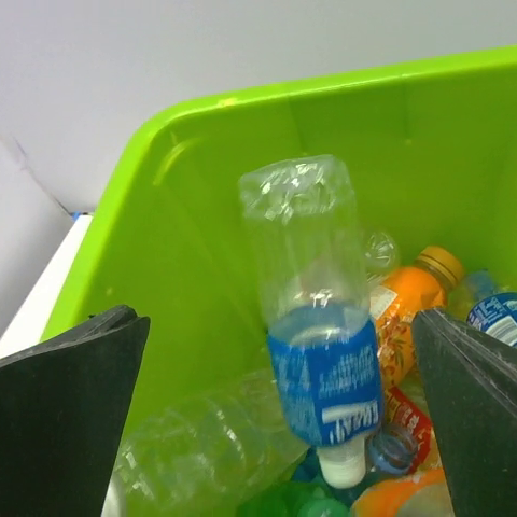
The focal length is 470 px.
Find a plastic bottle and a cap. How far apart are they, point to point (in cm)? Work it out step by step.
Plastic bottle: pixel (297, 196), depth ≈ 31.4 cm
Cap: pixel (433, 257), depth ≈ 39.1 cm
Gap across the image ≈ 12.2 cm
Depth gap = 39.1 - 31.4 = 7.7 cm
Straight-line distance = √(gap across the image² + depth gap²) = √(12.2² + 7.7²) = 14.4 cm
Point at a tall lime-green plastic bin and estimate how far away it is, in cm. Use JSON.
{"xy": [503, 150], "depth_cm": 31.7}
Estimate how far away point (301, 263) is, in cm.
30.9
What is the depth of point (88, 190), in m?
0.826
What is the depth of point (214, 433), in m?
0.248
